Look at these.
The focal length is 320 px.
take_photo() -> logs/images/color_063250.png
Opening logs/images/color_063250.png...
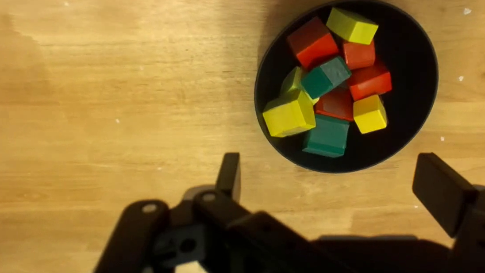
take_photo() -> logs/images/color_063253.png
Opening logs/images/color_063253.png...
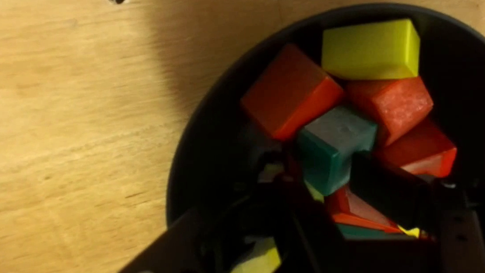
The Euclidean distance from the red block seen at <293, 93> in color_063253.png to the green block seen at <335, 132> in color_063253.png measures 2.6 cm.
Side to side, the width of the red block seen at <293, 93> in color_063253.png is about 3.8 cm.
